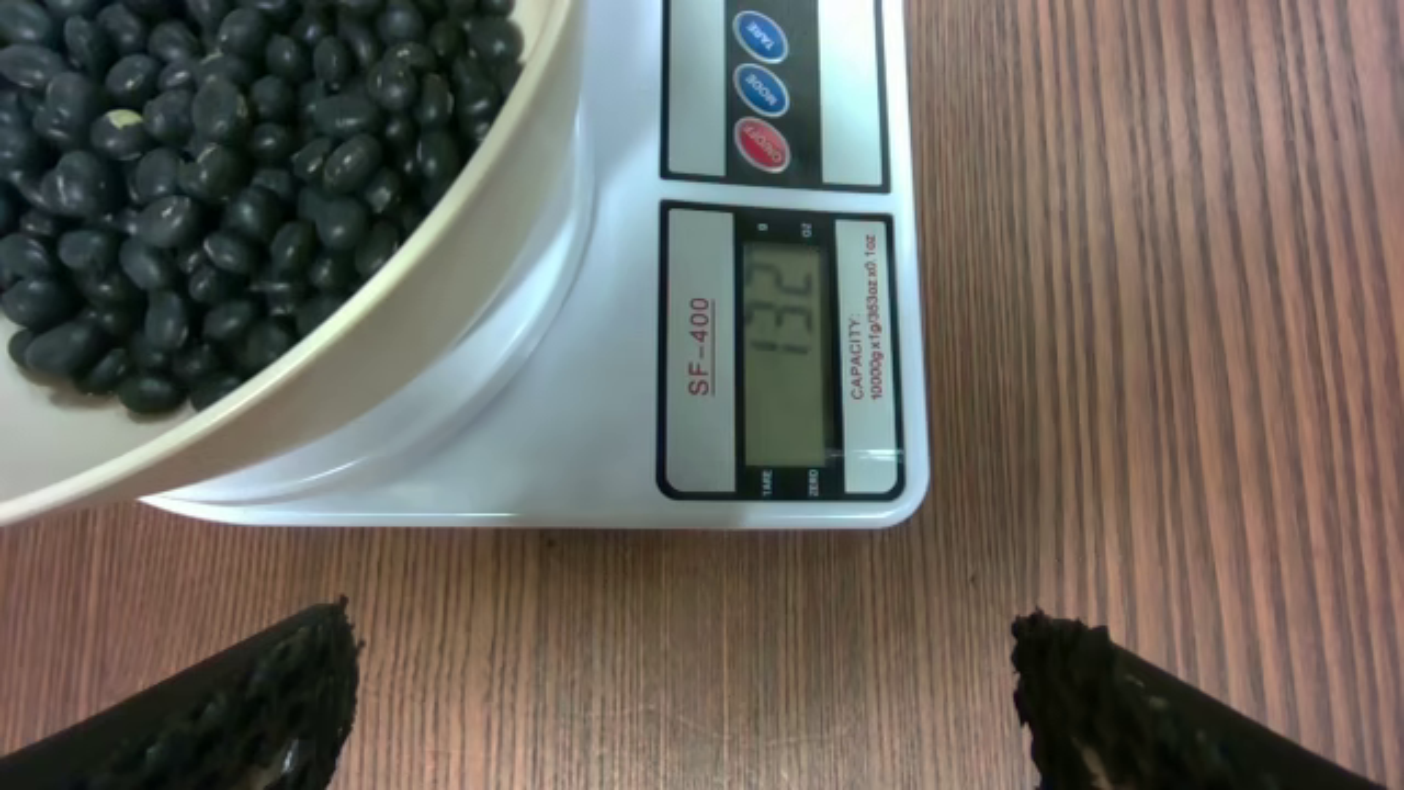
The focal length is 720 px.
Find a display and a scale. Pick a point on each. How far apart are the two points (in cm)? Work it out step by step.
Display: at (786, 332), depth ≈ 16.2 cm
Scale: at (681, 385), depth ≈ 15.6 cm
Difference across the image ≈ 2.7 cm
Depth difference = 16.2 - 15.6 = 0.6 cm
Straight-line distance = sqrt(difference across the image^2 + depth difference^2) = sqrt(2.7^2 + 0.6^2) = 2.8 cm
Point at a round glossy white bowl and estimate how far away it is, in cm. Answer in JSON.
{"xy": [71, 435], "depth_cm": 12.6}
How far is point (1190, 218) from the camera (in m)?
0.19
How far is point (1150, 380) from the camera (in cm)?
18.1
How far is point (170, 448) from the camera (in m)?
0.07
